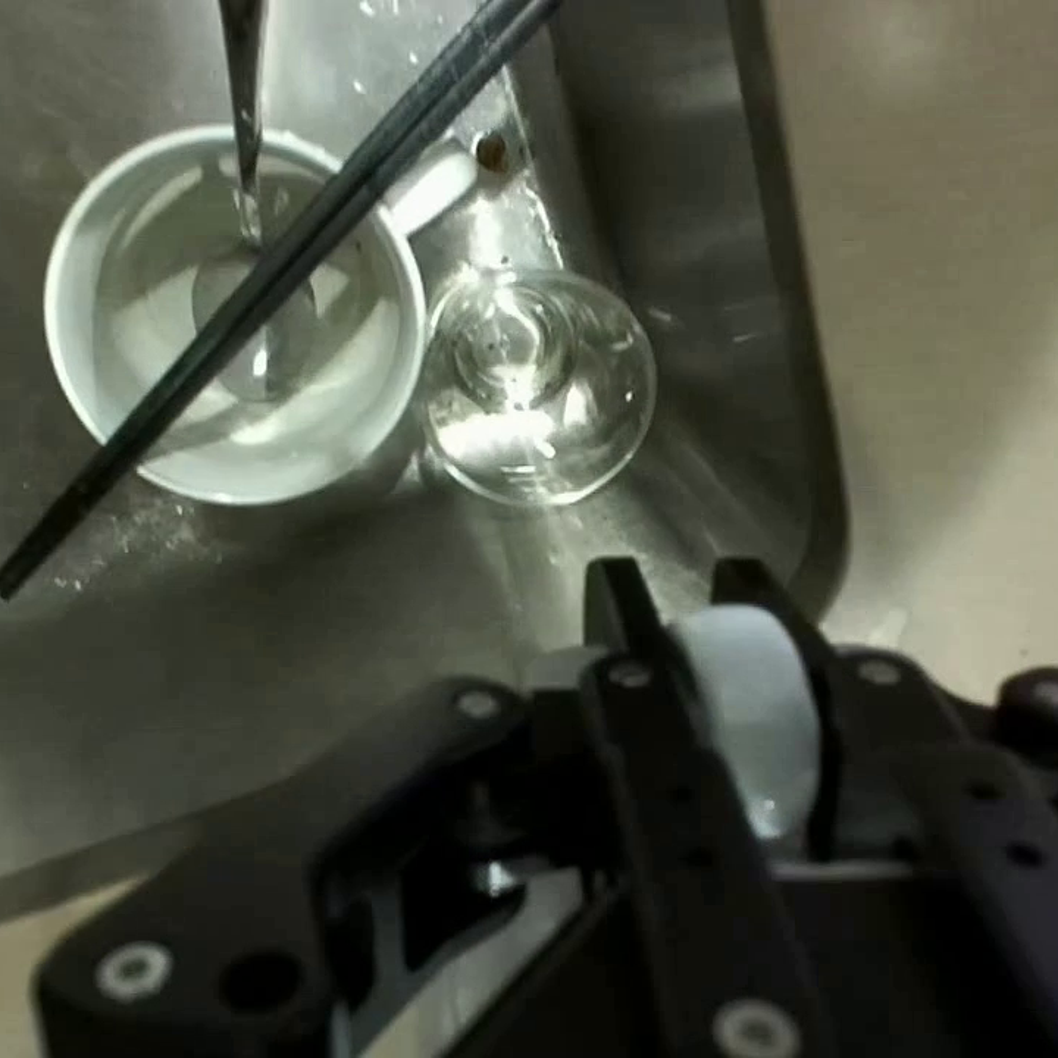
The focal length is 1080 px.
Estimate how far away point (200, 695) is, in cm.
36.3
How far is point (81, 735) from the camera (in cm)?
35.3
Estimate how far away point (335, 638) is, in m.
0.382
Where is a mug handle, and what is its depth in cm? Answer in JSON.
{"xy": [440, 178], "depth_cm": 31.7}
